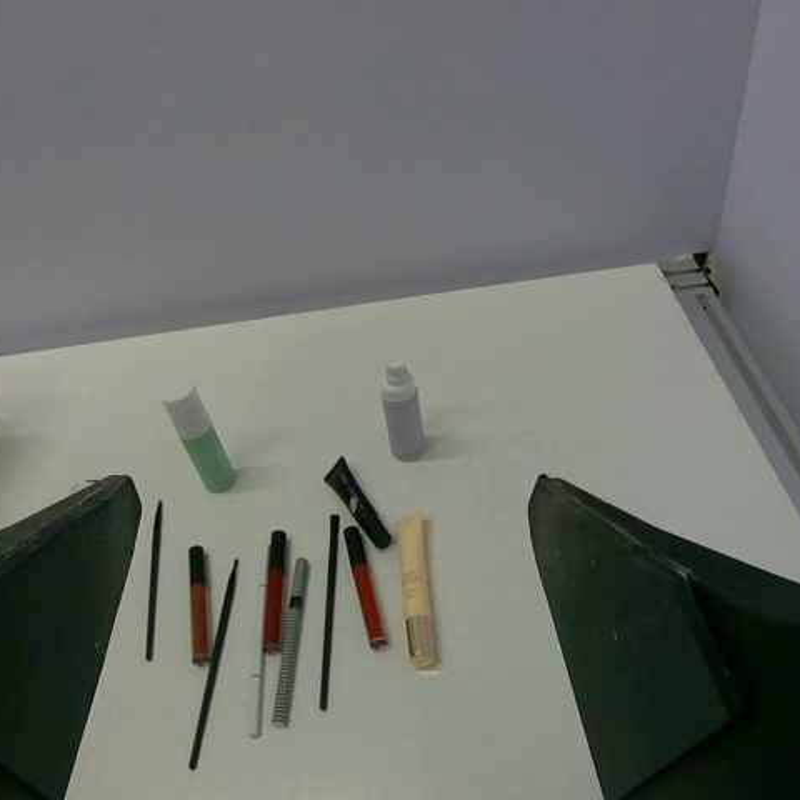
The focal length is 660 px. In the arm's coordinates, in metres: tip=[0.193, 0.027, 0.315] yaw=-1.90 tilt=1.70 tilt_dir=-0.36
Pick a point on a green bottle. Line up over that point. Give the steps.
Green bottle: at (204, 439)
Spot straight below the gripper: below the picture
Offset right in the picture ≈ -0.172 m
Offset up in the picture ≈ 0.300 m
Picture right, in the arm's axes = (cos(yaw), sin(yaw)) = (cos(-1.90), sin(-1.90)) = (-0.323, -0.946)
Picture up, in the arm's axes = (-sin(yaw), cos(yaw)) = (0.946, -0.323)
Move = offset right · picture right + offset up · picture up = -0.172 · (-0.323, -0.946) + 0.300 · (0.946, -0.323) = (0.339, 0.066) m
Goal = tip + move = (0.193, 0.027) + (0.339, 0.066) = (0.532, 0.093) m
Length of the move = √(0.339² + 0.066²) = 0.345 m
Lined up before moving (within 0.02 m)? 0.345 ≥ 0.02, so no
